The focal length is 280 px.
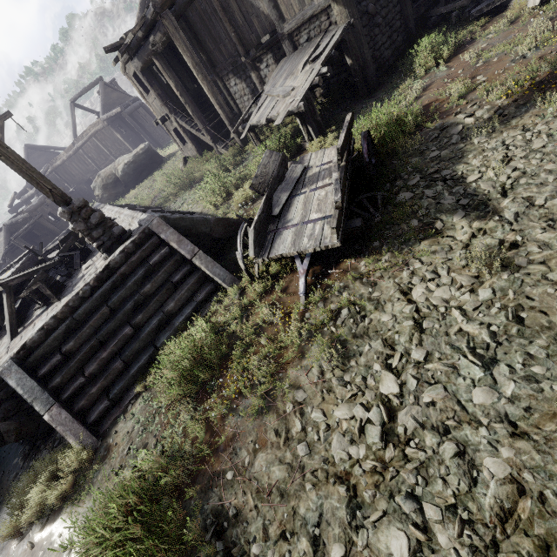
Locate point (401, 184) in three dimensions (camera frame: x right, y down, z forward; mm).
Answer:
(2150, -1634, 4863)

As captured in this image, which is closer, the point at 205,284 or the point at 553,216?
the point at 553,216

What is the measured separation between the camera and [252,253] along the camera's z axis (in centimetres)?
462

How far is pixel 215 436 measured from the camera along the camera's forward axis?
3.62 m

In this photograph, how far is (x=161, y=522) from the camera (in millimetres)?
3123

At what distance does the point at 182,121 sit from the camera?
14047 millimetres

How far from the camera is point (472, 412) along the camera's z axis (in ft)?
7.91

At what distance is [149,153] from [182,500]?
2505cm

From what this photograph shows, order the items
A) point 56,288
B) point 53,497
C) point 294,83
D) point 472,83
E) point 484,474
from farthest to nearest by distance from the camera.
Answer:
point 294,83 → point 56,288 → point 472,83 → point 53,497 → point 484,474

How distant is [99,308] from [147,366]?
155 centimetres

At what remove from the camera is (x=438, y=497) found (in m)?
2.17

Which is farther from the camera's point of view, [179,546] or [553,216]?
[553,216]

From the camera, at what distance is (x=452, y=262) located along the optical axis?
3.43 meters

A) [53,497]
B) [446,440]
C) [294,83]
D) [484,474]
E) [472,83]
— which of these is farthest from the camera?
[294,83]

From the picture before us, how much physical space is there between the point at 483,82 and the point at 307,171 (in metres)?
4.01

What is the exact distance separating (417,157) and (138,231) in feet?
18.8

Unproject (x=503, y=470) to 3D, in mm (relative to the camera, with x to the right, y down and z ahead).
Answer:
(1685, 1437, 2086)

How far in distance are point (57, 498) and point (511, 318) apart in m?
6.49

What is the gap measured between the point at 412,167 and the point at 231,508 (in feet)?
18.6

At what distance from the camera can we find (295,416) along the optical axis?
3.22m

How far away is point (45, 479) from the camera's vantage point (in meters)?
4.58

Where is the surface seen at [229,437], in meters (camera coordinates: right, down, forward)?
(-0.62, 2.00, 3.50)

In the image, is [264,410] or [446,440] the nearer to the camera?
[446,440]
